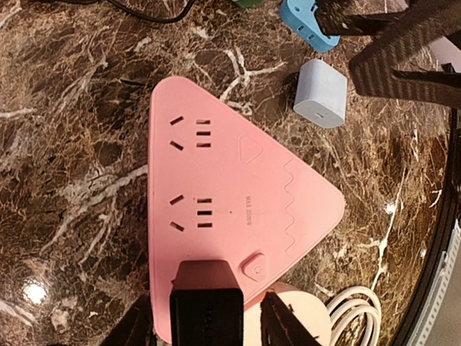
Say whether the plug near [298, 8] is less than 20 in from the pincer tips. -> yep
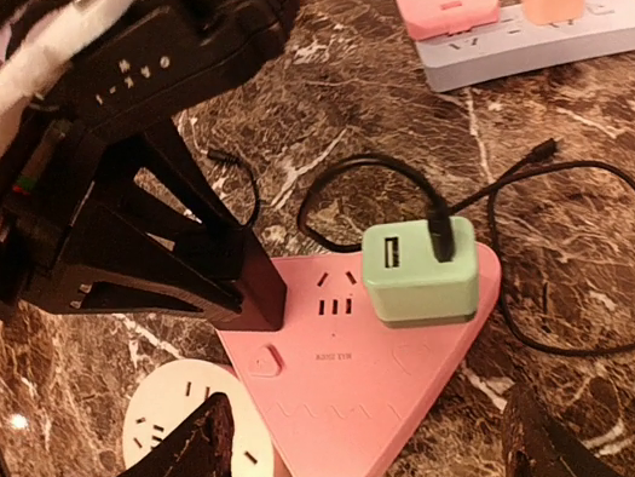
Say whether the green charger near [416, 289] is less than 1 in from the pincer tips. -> nope
